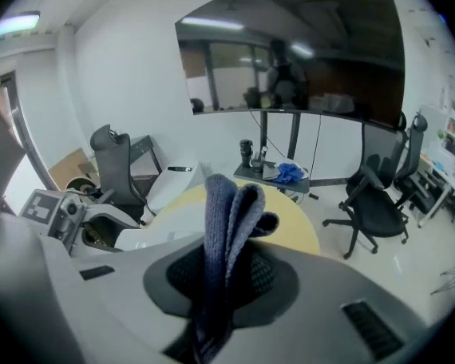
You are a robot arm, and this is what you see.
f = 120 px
Q: Say the depth of pixel [126, 102]. Tell me briefly.
A: Along the camera's viewing axis, pixel [126, 102] is 86.7 cm out.
Q: Distance of the folded grey-blue cloth at pixel [228, 219] from the lens? Answer in a sentence.
A: The folded grey-blue cloth at pixel [228, 219] appears at a camera distance of 8.4 cm.
Q: From where the camera is, is pixel [221, 200] the more distant one compared to pixel [136, 210]? Return a boolean.
A: false
Q: Is pixel [214, 203] or is pixel [280, 171] the farther one from the camera? Answer in a sentence.
A: Of pixel [214, 203] and pixel [280, 171], the more distant from the viewpoint is pixel [280, 171].
Q: how far is it the folded grey-blue cloth at pixel [228, 219] to pixel [280, 171]
Answer in a sentence.
A: In the real scene, the folded grey-blue cloth at pixel [228, 219] and pixel [280, 171] are separated by 67.5 cm, point to point.
Q: what is distance between pixel [136, 210] and pixel [232, 194]
Tell me briefly.
A: distance from pixel [136, 210] to pixel [232, 194] is roughly 106.8 cm
Q: What distance separates pixel [206, 88] from the camera? Tell me briefly.
A: The distance between the lens and pixel [206, 88] is 60.4 cm.
Q: Next, the distance between pixel [214, 203] and pixel [221, 200]. Answer in a sentence.
A: Taking depth into account, pixel [214, 203] and pixel [221, 200] are 0.5 cm apart.
